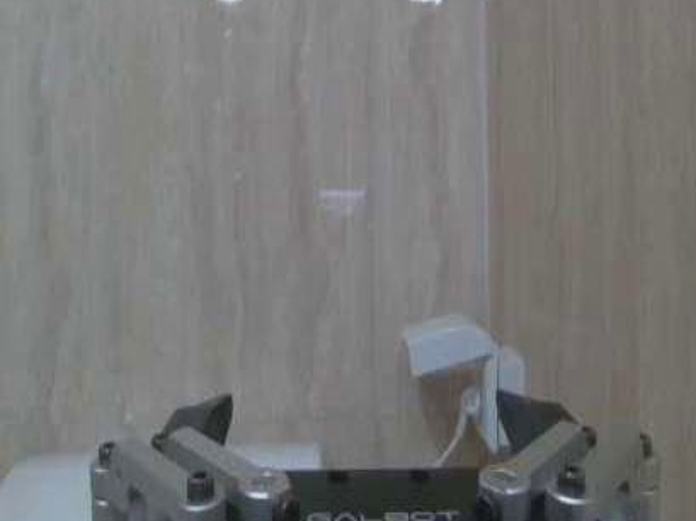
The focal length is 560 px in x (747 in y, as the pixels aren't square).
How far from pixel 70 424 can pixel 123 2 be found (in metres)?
0.46

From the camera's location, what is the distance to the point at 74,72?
2.533ft

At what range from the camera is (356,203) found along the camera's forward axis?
80.2 centimetres

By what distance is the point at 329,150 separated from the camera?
0.80m

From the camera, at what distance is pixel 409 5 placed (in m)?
0.80

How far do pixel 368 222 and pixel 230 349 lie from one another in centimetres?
24.3

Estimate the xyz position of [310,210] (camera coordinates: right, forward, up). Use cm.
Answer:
(-5.4, 79.9, 5.5)

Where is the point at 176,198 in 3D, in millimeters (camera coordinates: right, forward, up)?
(-246, 784, 67)

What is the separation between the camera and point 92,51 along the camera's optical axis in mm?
774

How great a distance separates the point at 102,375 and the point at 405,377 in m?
0.43

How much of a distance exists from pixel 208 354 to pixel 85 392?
17.5cm

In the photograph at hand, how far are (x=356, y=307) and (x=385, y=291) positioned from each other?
0.05 metres

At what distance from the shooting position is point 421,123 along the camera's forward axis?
0.80 m

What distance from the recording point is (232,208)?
79.1 centimetres

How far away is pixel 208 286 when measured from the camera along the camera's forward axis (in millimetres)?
789

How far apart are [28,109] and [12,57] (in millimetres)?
61

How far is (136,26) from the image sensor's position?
777 mm

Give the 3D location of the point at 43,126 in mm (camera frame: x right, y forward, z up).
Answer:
(-433, 769, 142)
